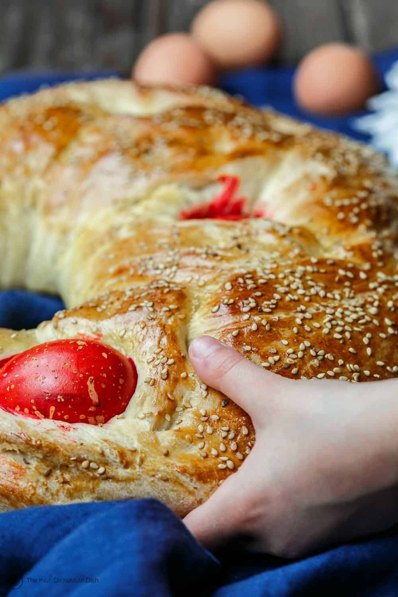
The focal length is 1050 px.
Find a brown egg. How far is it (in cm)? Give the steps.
Position in the image: (174, 62)
Opposite edges: (137, 60), (213, 65)
Size in the image = sqrt((213 - 137)^2 + (65 - 60)^2) = 76 px
Real size ≈ 4.9 cm
Depth = focal length * real size / size in the image = 1050 * 4.9 / 76 = 67.7 cm
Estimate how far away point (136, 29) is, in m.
0.800
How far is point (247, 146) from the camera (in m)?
0.507
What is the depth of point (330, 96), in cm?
66.7
